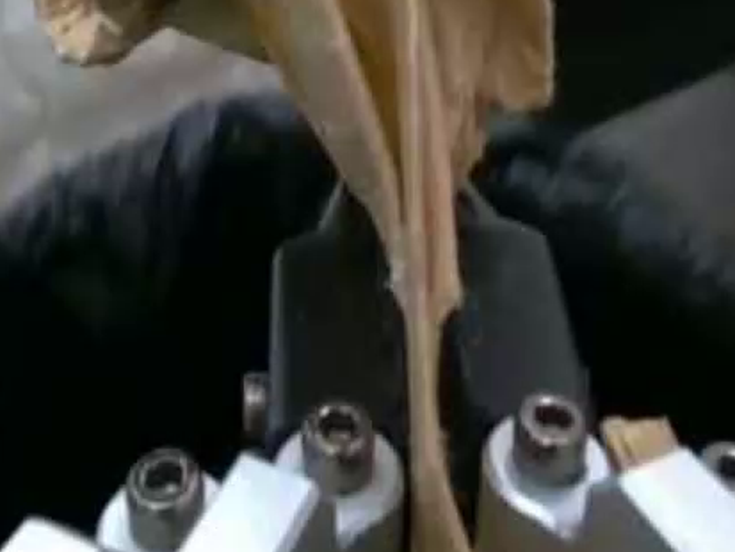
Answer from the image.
**Question:** What's the spatial distance between the surface at (x=323, y=540) and the surface at (x=616, y=193)?
**Answer:** 3.9 inches.

**Question:** How far into the scene is the black-lined trash bin at (x=168, y=275), counting from the camera?
**Answer:** 7.6 inches.

**Question:** Check whether the surface at (x=80, y=314) lies at a greater depth than the surface at (x=696, y=159). (yes/no)
**Answer:** No.

**Question:** Check which of the surface at (x=378, y=497) and the surface at (x=129, y=200) is farther from the camera.
**Answer:** The surface at (x=129, y=200).

**Question:** Could you figure out which of the surface at (x=114, y=182) and the surface at (x=323, y=540) is farther away?
**Answer:** The surface at (x=114, y=182).

**Question:** Estimate the camera's range to the surface at (x=616, y=193).
**Answer:** 6.4 inches.

